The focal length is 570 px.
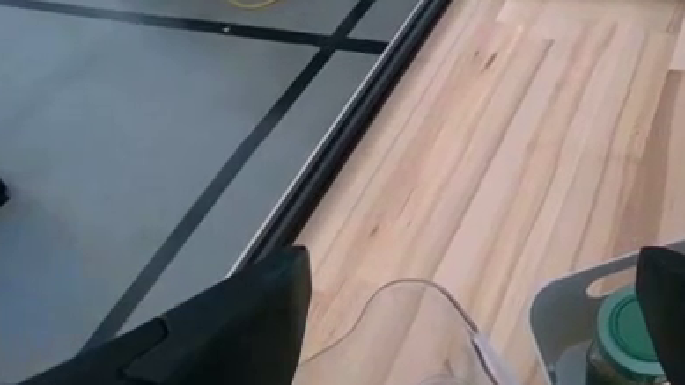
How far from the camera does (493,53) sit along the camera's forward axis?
0.557m

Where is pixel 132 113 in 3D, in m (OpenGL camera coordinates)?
(-0.789, 0.305, -2.309)

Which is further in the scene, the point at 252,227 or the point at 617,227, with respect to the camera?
the point at 252,227

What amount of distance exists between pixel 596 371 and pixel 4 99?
2.931 metres

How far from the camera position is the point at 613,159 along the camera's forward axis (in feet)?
1.414

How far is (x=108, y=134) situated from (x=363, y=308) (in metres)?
2.063

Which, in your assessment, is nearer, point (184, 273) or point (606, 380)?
point (606, 380)

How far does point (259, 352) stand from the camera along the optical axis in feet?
0.282

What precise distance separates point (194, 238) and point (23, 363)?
21.46 inches

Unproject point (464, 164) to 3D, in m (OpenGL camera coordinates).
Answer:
(0.106, 0.024, -0.484)

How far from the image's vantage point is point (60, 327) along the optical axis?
172.8 centimetres

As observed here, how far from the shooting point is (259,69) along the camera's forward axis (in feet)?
7.288

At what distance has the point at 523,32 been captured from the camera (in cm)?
56.0

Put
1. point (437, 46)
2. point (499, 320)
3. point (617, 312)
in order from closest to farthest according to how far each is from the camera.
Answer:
point (617, 312)
point (499, 320)
point (437, 46)

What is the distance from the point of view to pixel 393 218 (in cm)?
47.4

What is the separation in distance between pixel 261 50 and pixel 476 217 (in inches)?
78.51

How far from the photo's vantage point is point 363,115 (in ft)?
1.808

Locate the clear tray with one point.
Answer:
[430, 366]
